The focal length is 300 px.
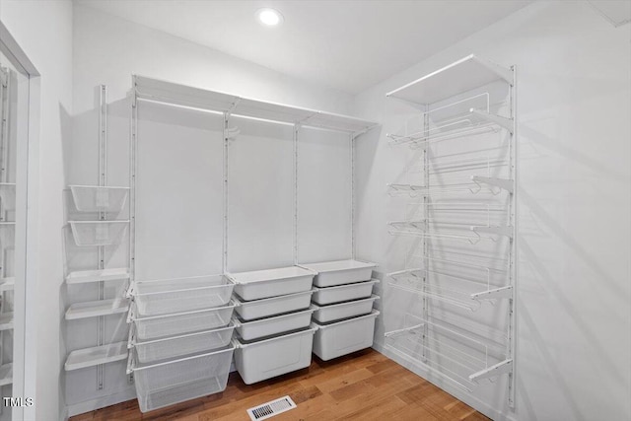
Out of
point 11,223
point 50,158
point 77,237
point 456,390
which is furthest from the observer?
point 456,390

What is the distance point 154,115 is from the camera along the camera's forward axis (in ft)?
6.91

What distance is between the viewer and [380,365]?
2500mm

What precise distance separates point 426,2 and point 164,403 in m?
2.89

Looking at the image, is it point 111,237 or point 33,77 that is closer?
point 33,77

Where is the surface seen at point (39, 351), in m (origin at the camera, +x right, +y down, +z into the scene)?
(-1.17, 0.60, 1.28)

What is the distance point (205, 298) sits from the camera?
2066 millimetres

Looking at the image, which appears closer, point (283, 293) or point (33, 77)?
point (33, 77)

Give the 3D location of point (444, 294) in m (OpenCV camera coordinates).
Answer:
(0.94, 0.61, 2.21)

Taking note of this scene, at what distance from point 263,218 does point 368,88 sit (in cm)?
162

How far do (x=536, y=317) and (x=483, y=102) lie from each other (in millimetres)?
1347

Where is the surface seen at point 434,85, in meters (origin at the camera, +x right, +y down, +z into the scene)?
(0.78, -0.82, 1.98)

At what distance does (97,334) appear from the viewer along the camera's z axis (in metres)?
1.91

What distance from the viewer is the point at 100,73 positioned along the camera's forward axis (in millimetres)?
1931

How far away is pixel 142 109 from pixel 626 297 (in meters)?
2.90

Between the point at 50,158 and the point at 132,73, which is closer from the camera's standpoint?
the point at 50,158

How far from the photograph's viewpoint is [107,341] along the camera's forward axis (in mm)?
1936

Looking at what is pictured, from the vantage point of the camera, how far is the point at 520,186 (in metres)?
1.76

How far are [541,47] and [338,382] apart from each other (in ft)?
8.18

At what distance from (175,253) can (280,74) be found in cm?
172

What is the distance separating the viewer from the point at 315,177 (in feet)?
9.33

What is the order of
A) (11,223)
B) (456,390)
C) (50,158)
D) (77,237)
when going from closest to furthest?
(11,223)
(50,158)
(77,237)
(456,390)

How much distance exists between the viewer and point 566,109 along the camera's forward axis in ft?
5.18
